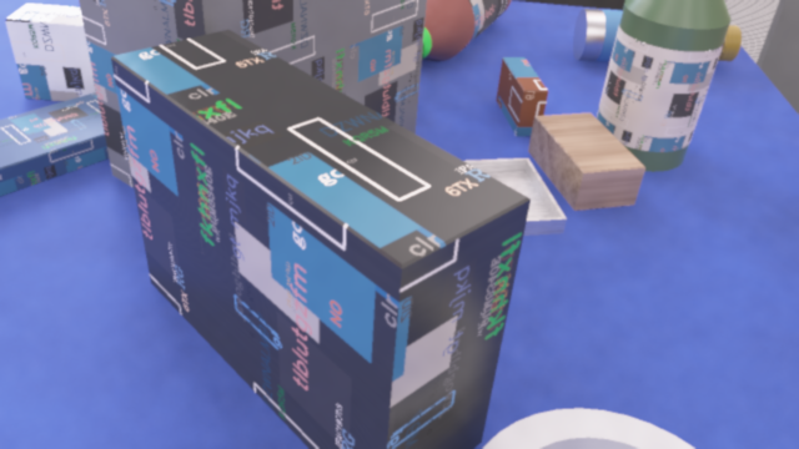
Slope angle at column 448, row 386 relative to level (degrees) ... 90
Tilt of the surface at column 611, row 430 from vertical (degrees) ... 90
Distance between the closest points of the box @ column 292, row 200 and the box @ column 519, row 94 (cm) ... 21.3
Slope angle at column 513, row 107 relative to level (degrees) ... 90
